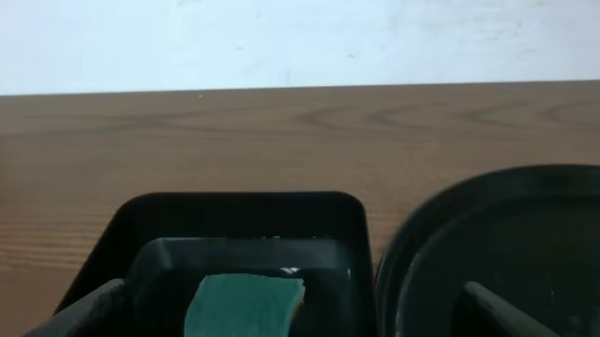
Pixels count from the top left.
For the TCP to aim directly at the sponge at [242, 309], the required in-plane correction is 2.9 cm left and 12.6 cm down.
